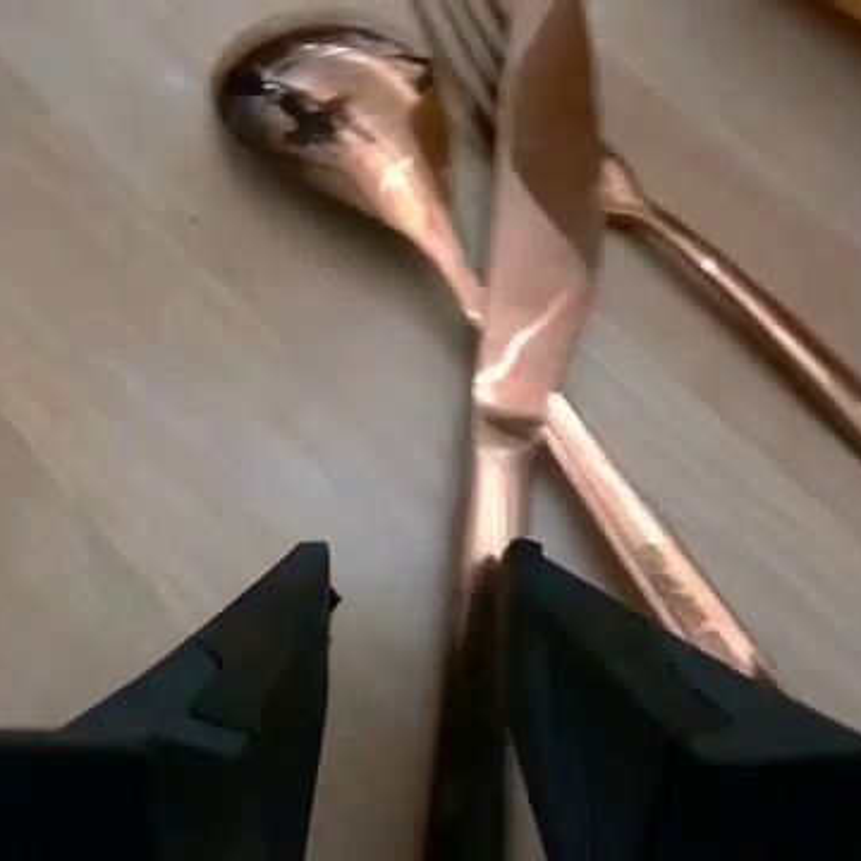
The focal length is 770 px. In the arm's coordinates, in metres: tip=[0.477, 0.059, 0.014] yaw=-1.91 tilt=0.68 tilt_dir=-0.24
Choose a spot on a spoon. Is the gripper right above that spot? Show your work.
Spoon: pixel (321, 101)
Going straight down, the gripper lands at: (413, 585)
Offset right in the picture ~ -0.015 m
Offset up in the picture ~ 0.090 m
Picture right, in the arm's axes = (cos(yaw), sin(yaw)) = (cos(-1.91), sin(-1.91)) = (-0.333, -0.943)
Picture up, in the arm's axes = (-sin(yaw), cos(yaw)) = (0.943, -0.333)
Move = offset right * picture right + offset up * picture up = -0.015 * (-0.333, -0.943) + 0.090 * (0.943, -0.333) = (0.090, -0.016) m
Target = tip + move = (0.477, 0.059) + (0.090, -0.016) = (0.567, 0.043) m
Length of the move = sqrt(0.090**2 + (-0.016)**2) = 0.091 m
Lined up (within 0.02 m)? 0.091 >= 0.02, so no
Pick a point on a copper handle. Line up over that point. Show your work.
Copper handle: pixel (481, 601)
Going straight down, the gripper lands at: (413, 585)
Offset right in the picture ~ 0.011 m
Offset up in the picture ~ -0.002 m
Picture right, in the arm's axes = (cos(yaw), sin(yaw)) = (cos(-1.91), sin(-1.91)) = (-0.333, -0.943)
Picture up, in the arm's axes = (-sin(yaw), cos(yaw)) = (0.943, -0.333)
Move = offset right * picture right + offset up * picture up = 0.011 * (-0.333, -0.943) + (-0.002) * (0.943, -0.333) = (-0.006, -0.010) m
Target = tip + move = (0.477, 0.059) + (-0.006, -0.010) = (0.471, 0.049) m
Length of the move = sqrt((-0.006)**2 + (-0.010)**2) = 0.012 m
Lined up to begin with (within 0.02 m)? 0.012 < 0.02, so yes
